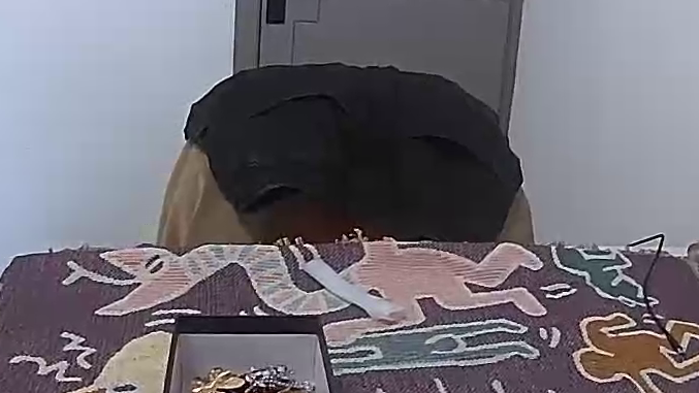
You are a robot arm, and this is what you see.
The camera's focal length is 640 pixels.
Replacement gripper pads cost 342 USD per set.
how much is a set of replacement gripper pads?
A set costs 342 USD.
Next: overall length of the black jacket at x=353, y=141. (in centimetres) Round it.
48 cm
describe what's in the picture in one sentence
A table covered with a purple cloth patterned with cartoonish animals has an open box of gold and silver metallic items on it, with a chair draped in dark fabric and a grey door behind.
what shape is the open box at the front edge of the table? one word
Rectangular
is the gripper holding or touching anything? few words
Nothing, no gripper visible
